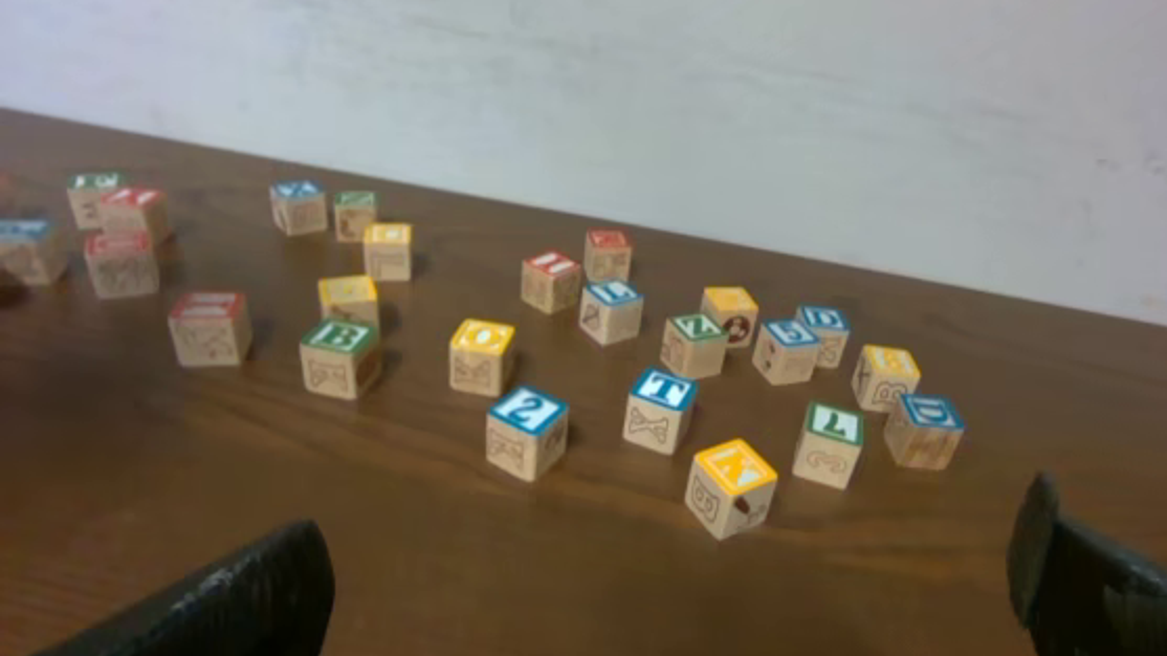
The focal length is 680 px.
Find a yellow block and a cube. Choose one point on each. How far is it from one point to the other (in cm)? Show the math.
Yellow block: pixel (738, 468), depth ≈ 31.3 cm
Cube: pixel (663, 395), depth ≈ 35.4 cm
Gap in the image plane ≈ 4.6 cm
Depth gap = 35.4 - 31.3 = 4.1 cm
Total distance = √(gap in the image plane² + depth gap²) = √(4.6² + 4.1²) = 6.2 cm
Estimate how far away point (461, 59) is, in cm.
56.7
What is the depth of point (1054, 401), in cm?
46.3
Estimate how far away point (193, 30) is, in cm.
58.3
